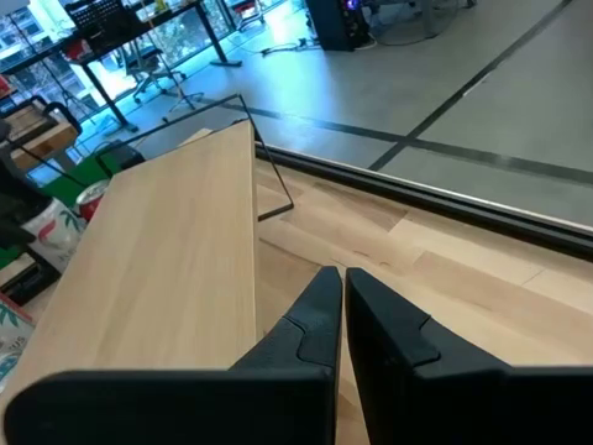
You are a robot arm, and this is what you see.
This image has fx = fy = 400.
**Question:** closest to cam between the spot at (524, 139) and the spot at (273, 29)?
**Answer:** The spot at (524, 139).

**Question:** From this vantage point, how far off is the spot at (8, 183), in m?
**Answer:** Approx. 0.43 m.

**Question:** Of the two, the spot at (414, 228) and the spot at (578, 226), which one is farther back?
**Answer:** The spot at (414, 228).

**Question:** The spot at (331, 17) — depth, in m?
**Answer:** Approx. 2.39 m.

